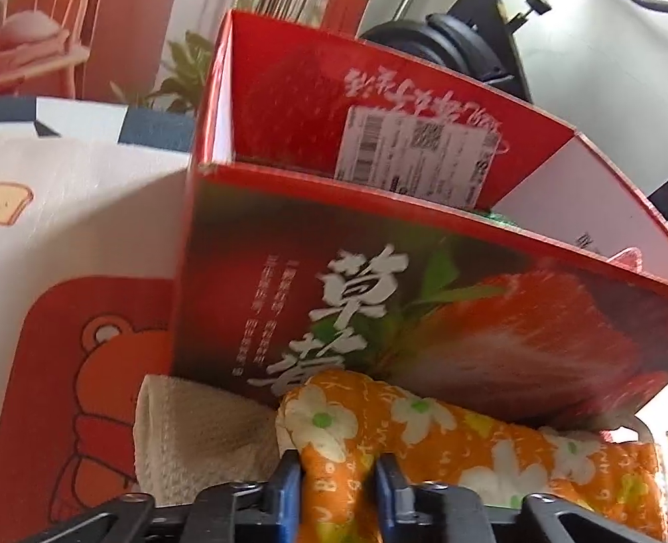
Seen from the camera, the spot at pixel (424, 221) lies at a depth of 15.6cm.
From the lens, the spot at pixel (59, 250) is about 26.5cm away.
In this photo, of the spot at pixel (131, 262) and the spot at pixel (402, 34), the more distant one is the spot at pixel (402, 34).
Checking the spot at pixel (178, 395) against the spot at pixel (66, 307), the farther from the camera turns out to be the spot at pixel (66, 307).
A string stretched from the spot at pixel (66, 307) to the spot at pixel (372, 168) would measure 25.0cm.
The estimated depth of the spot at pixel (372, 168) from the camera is 39.0cm.
